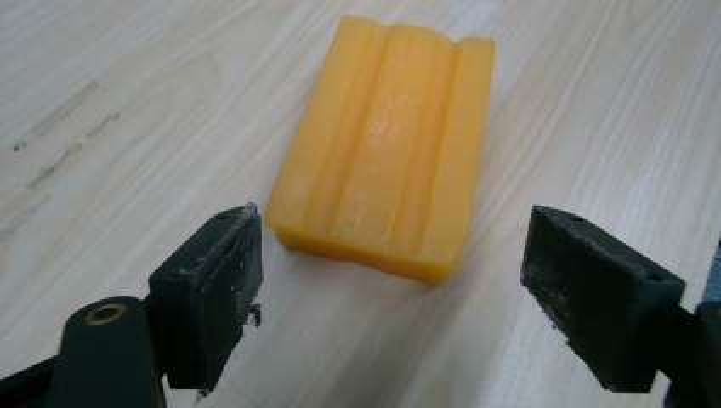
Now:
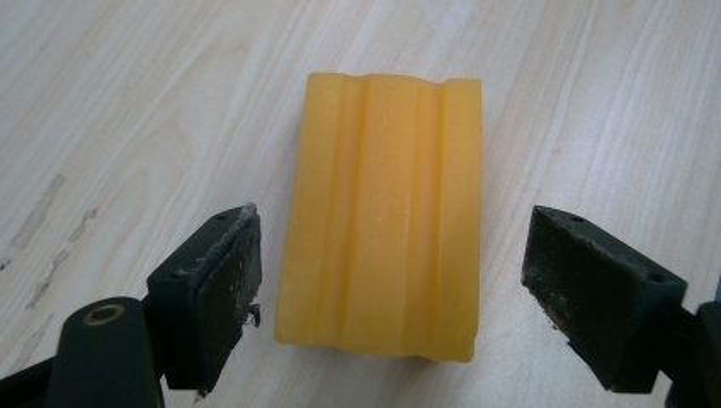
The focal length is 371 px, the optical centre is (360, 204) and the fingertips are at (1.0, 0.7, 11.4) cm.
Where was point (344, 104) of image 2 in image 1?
[367, 48]
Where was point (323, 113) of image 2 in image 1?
[346, 52]
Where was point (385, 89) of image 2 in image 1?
[407, 38]
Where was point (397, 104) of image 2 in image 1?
[416, 51]
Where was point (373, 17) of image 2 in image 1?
[405, 4]
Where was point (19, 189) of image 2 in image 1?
[54, 87]
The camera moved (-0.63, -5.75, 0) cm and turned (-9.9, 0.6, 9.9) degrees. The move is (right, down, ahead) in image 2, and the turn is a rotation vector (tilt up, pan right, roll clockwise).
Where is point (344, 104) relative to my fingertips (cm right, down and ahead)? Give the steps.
In image 1: (367, 48)
Lens distortion: small
Without the rotation = (367, 48) rotated by (9.9, -0.6, -9.9) degrees = (328, -32)
Disparity in y = -32 − 104 = -136 px
Pixels from centre = -32 − 204 = -236 px
Depth = (focal length × move down − pixels from centre × move ahead) / disparity = (371 × (-5.75) − (-236) × 0) / (-136) = (-2133.25 − 0) / (-136) = -2133.25 / (-136) = 15.7 cm
Right of the camera = (x − centre x) × depth / focal length = (344 − 360) × 15.7 / 371 = -0.7 cm
Down from the camera = (y − centre y) × depth / focal length = (104 − 204) × 15.7 / 371 = -4.2 cm
From the fingertips = (right, down, depth) − fingertips = (-0.7, -4.2, 15.7) − (1.0, 0.7, 11.4) = (-1.7, -4.9, 4.3) cm
Would the fingertips close on that exact spot? no
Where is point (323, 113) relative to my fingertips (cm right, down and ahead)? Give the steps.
In image 1: (346, 52)
Lens distortion: small
Without the rotation = (346, 52) rotated by (9.9, -0.6, -9.9) degrees = (306, -24)
Disparity in y = -24 − 113 = -137 px
Pixels from centre = -24 − 204 = -228 px
Depth = (focal length × move down − pixels from centre × move ahead) / disparity = (371 × (-5.75) − (-228) × 0) / (-137) = (-2133.25 − 0) / (-137) = -2133.25 / (-137) = 15.6 cm
Right of the camera = (x − centre x) × depth / focal length = (323 − 360) × 15.6 / 371 = -1.6 cm
Down from the camera = (y − centre y) × depth / focal length = (113 − 204) × 15.6 / 371 = -3.8 cm
From the fingertips = (right, down, depth) − fingertips = (-1.6, -3.8, 15.6) − (1.0, 0.7, 11.4) = (-2.6, -4.5, 4.2) cm
Would the fingertips close on that exact spot? no
